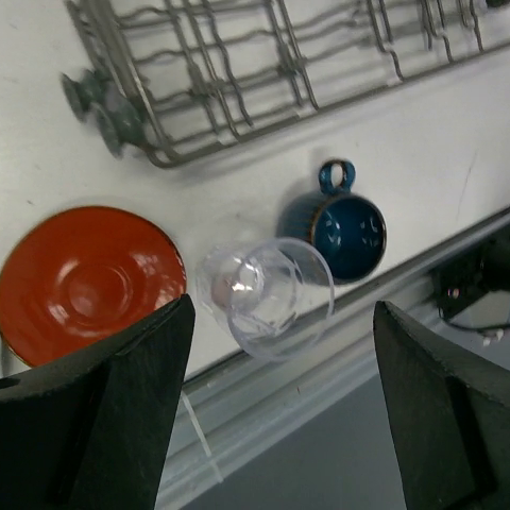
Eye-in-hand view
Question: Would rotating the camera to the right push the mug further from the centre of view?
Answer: No.

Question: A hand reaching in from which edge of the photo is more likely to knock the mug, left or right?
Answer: Right.

